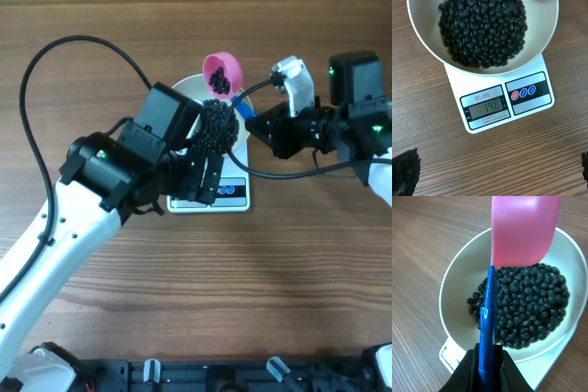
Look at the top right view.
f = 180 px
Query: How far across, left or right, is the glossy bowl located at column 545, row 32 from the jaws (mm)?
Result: 49 millimeters right.
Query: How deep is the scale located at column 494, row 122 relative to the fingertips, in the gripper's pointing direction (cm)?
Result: 16.6 centimeters.
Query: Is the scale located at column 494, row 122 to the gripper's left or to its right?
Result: Left.
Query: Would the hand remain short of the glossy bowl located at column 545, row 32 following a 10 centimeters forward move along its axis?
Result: Yes.
